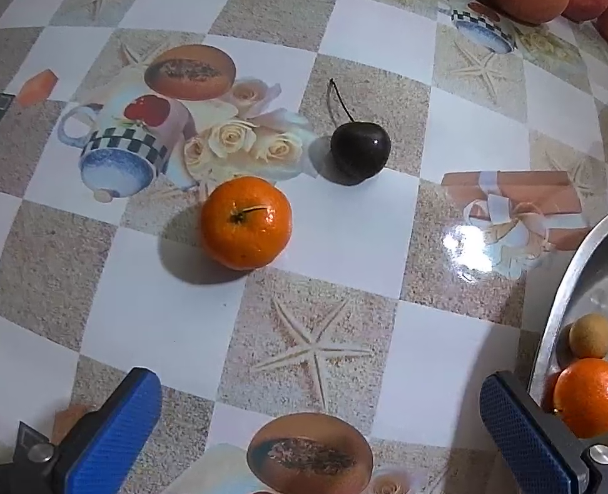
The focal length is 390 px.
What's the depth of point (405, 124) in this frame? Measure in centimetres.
approximately 19.0 centimetres
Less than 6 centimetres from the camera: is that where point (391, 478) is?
no
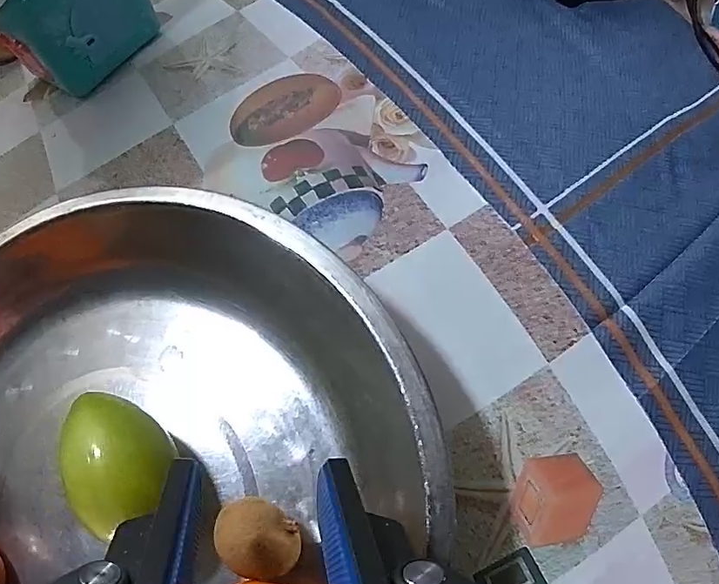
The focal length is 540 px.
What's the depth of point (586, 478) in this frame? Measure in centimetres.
approximately 15.7 centimetres
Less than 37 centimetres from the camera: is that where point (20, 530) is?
yes
